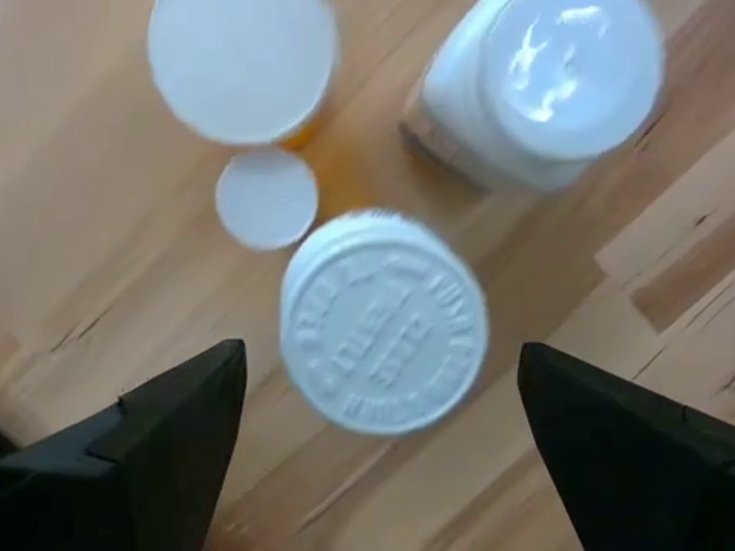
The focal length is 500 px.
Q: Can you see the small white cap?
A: yes
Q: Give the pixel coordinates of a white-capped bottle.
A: x=382, y=340
